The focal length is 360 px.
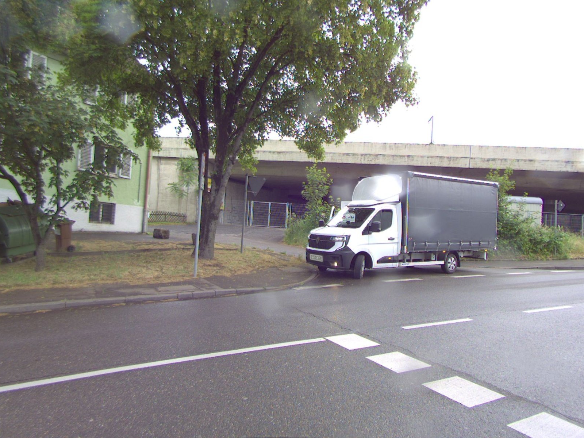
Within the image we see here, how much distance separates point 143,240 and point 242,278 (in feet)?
20.2

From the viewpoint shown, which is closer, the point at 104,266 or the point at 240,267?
the point at 104,266

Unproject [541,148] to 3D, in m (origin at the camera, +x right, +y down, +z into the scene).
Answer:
(19.36, -5.25, 28.75)

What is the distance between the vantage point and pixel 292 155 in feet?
101

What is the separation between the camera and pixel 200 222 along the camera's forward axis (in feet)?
36.9

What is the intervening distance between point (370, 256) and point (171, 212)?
24904 mm

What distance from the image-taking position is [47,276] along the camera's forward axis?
7.99 meters

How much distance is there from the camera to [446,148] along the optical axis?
2944cm

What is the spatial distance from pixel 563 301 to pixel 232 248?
31.6 ft

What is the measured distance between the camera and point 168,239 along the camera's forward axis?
14673 millimetres

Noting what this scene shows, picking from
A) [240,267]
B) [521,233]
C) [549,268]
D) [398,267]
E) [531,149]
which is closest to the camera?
[240,267]

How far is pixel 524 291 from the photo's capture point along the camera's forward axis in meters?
8.81

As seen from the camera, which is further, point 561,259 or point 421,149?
point 421,149

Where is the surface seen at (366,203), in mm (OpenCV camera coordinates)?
(2334, -459, 11411)

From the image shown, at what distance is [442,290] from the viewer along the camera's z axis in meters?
8.63

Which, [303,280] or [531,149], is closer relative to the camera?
[303,280]

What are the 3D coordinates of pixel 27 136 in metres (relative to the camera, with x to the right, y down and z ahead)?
(-4.96, -1.49, 6.56)

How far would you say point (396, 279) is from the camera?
33.5 ft

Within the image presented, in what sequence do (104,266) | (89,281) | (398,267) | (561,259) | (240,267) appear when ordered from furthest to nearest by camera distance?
1. (561,259)
2. (398,267)
3. (240,267)
4. (104,266)
5. (89,281)

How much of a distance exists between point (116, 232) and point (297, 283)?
10.3 metres

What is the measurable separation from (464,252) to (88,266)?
13.2 meters

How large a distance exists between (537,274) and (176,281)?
1141 centimetres

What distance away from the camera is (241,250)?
1275 cm
